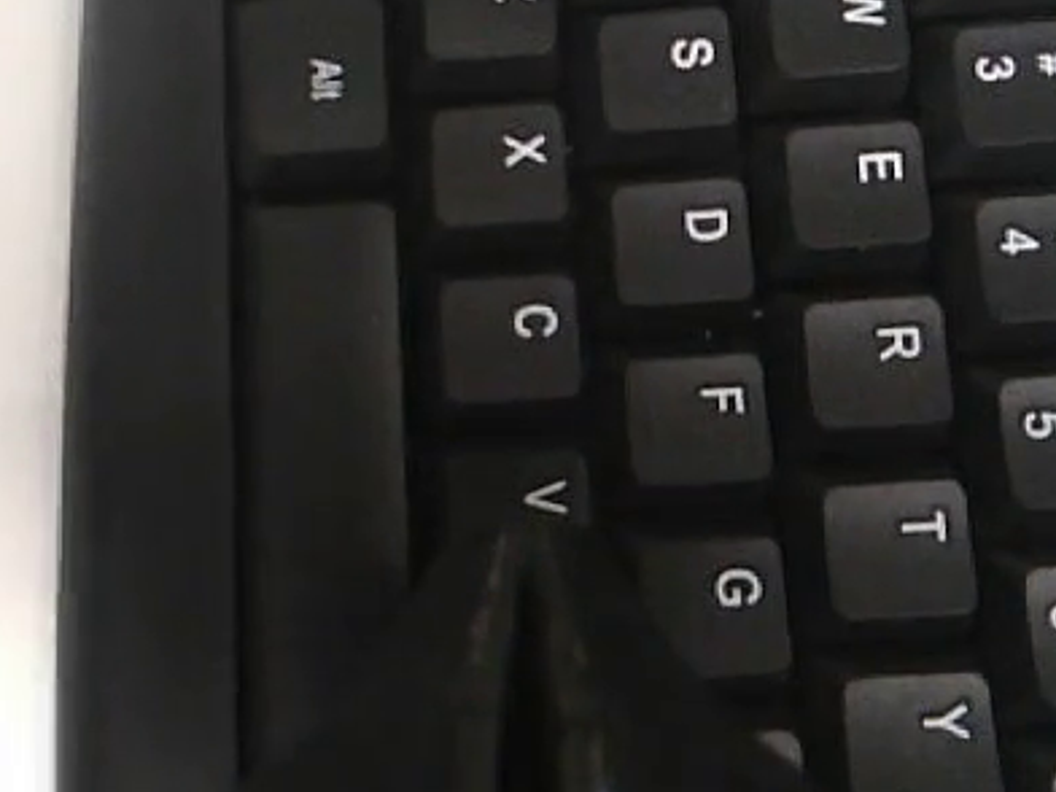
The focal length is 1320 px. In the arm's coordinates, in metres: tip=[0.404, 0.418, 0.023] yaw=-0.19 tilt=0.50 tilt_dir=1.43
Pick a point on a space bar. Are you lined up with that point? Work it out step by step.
Space bar: at (321, 459)
Where the gripper would land: (524, 678)
Offset right in the picture ~ -0.020 m
Offset up in the picture ~ 0.022 m
Picture right, in the arm's axes = (cos(yaw), sin(yaw)) = (cos(-0.19), sin(-0.19)) = (0.982, -0.189)
Picture up, in the arm's axes = (-sin(yaw), cos(yaw)) = (0.189, 0.982)
Move = offset right * picture right + offset up * picture up = -0.020 * (0.982, -0.189) + 0.022 * (0.189, 0.982) = (-0.015, 0.025) m
Goal = tip + move = (0.404, 0.418) + (-0.015, 0.025) = (0.389, 0.443) m
Length of the move = sqrt((-0.015)**2 + 0.025**2) = 0.029 m
Lined up (within 0.02 m)? 0.029 >= 0.02, so no
